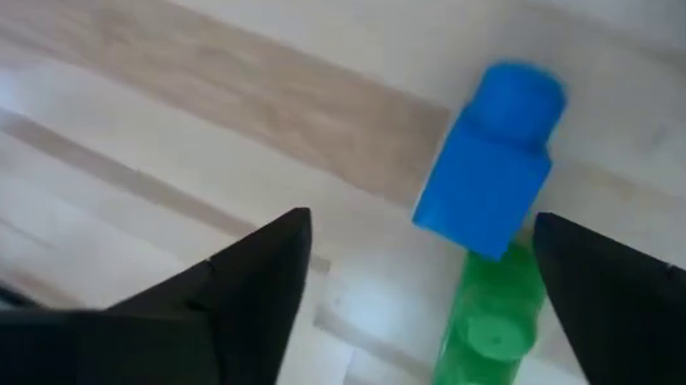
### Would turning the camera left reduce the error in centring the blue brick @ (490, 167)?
No

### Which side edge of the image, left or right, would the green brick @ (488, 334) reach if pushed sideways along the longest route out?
Left

